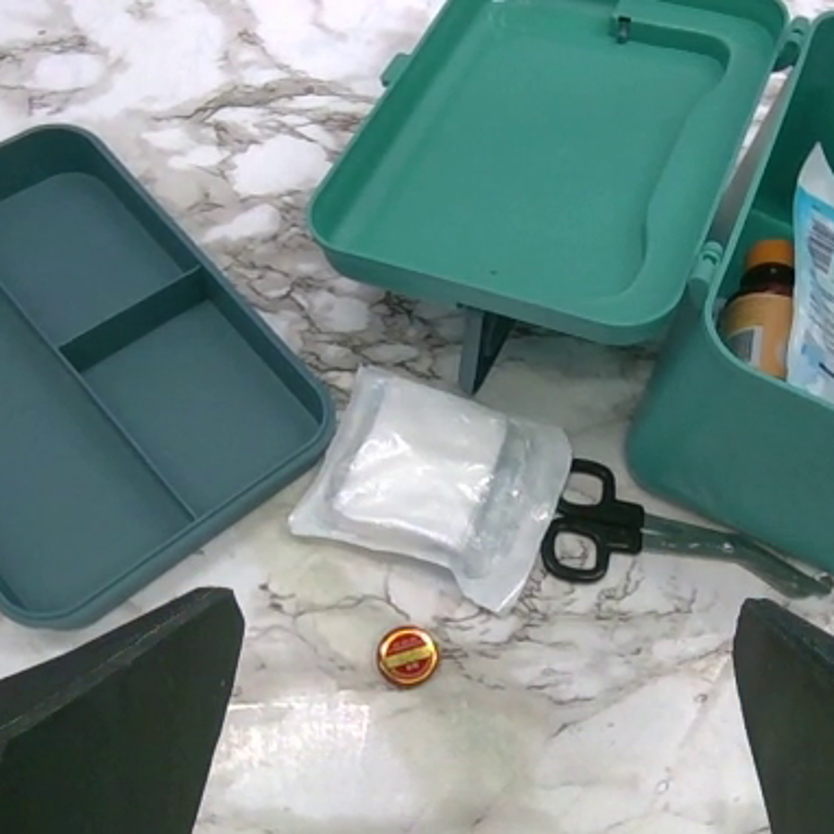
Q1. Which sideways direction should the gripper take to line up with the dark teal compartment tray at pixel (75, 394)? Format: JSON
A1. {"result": "left"}

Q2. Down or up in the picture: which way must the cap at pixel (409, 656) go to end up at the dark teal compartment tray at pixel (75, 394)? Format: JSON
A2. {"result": "up"}

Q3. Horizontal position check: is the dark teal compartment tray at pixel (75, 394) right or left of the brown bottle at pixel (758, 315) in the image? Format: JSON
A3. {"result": "left"}

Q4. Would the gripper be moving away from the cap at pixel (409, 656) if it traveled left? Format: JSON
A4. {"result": false}

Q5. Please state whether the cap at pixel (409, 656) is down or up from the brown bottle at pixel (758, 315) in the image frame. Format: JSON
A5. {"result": "down"}

